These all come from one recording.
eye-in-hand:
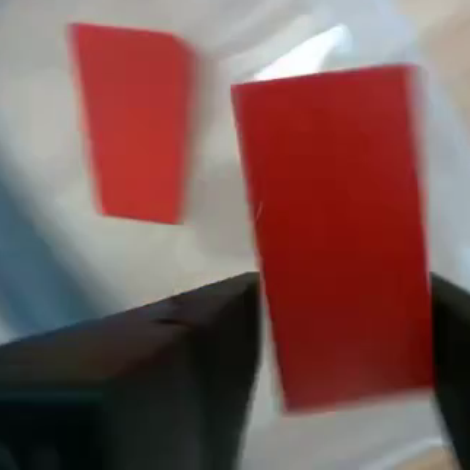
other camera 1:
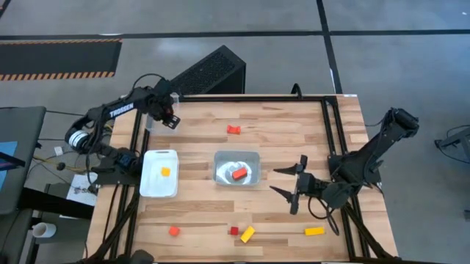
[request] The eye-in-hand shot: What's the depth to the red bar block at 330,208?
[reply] 0.084 m
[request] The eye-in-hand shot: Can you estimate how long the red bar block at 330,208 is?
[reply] 0.060 m
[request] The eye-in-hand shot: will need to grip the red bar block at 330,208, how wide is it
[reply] 0.030 m
